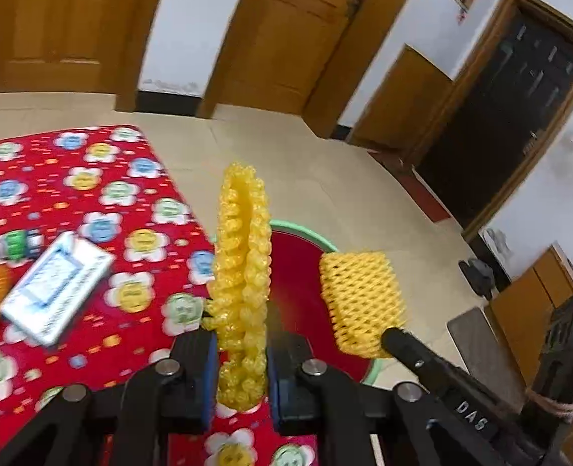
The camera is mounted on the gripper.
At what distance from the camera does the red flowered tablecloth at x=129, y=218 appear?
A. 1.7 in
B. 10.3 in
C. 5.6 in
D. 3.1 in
B
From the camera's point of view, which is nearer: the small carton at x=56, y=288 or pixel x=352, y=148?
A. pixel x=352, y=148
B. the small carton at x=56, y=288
B
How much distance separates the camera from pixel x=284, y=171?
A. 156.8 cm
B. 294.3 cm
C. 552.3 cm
A
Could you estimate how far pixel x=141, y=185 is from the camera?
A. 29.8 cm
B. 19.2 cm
A
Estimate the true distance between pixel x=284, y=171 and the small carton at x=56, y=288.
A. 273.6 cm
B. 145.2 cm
B
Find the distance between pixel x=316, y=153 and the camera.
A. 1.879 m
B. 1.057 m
A
